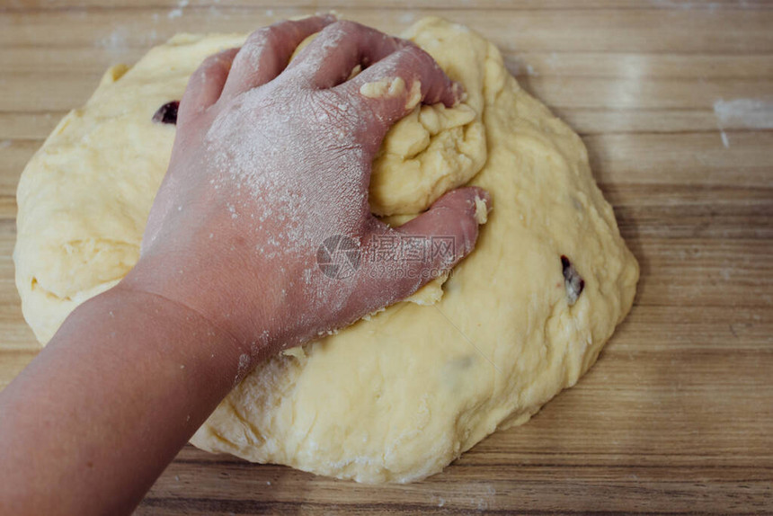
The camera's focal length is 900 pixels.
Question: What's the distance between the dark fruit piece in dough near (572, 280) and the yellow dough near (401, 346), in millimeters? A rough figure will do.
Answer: 79 millimeters

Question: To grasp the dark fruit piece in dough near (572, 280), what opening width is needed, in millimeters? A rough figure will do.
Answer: 8 millimeters

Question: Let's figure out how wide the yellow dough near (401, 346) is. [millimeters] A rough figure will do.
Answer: 240 millimeters

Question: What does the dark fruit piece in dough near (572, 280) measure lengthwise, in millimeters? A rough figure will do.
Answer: 19 millimeters

